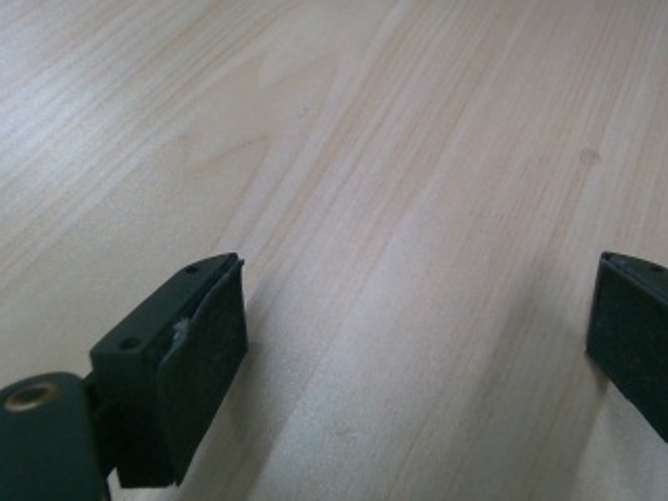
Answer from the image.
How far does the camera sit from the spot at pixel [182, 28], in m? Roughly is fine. 0.16 m
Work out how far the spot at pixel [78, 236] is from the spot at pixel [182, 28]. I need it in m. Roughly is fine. 0.09 m
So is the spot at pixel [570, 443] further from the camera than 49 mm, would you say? Yes
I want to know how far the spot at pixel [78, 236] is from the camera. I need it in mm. 124 mm
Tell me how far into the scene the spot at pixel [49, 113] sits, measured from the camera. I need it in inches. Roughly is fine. 6 in
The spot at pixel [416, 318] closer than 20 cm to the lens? Yes
